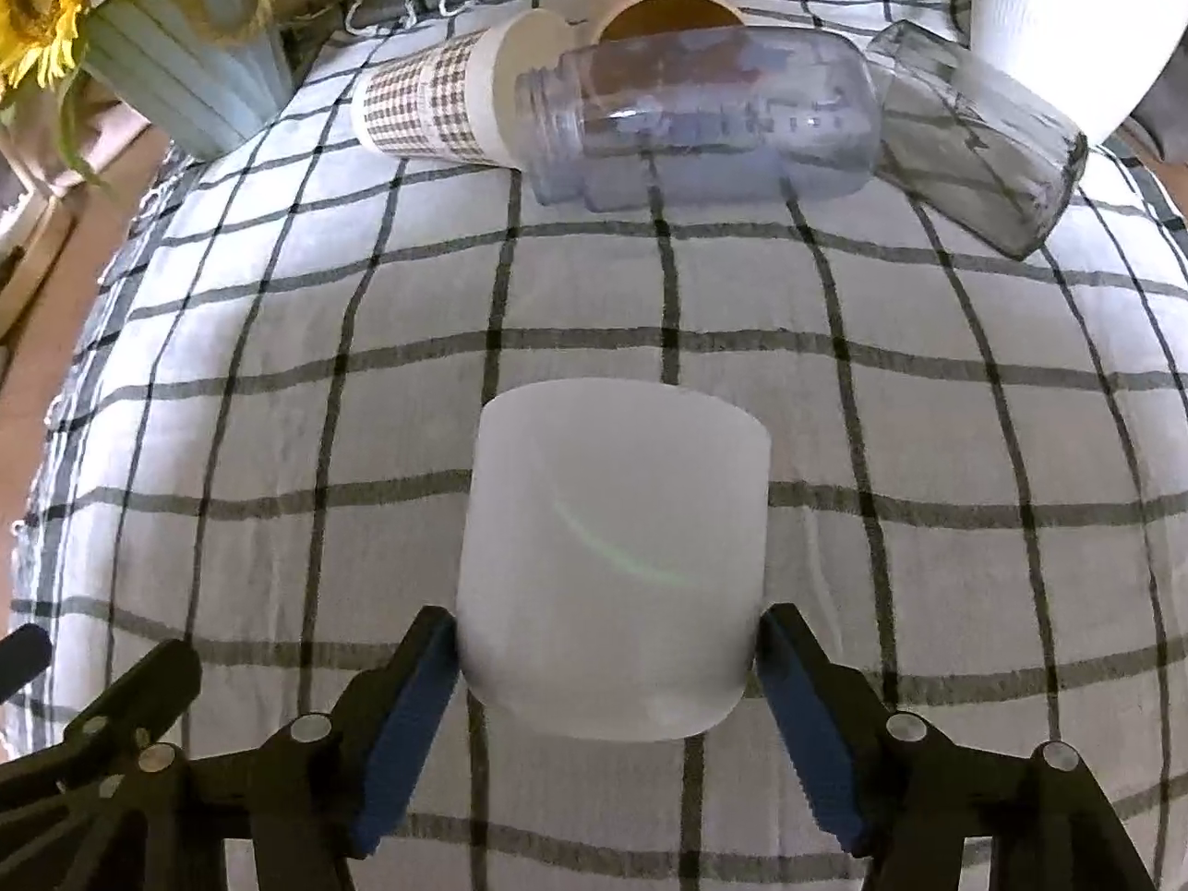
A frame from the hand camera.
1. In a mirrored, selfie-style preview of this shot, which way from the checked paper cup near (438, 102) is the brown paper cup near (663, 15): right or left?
left
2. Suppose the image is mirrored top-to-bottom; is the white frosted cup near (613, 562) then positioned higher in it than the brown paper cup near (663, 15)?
yes
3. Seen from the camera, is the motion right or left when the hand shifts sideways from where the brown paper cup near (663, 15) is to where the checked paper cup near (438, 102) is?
left
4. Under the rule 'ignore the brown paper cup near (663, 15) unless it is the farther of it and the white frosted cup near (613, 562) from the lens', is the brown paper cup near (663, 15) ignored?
no
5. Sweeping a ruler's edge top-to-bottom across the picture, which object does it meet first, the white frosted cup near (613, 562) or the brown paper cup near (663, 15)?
the brown paper cup
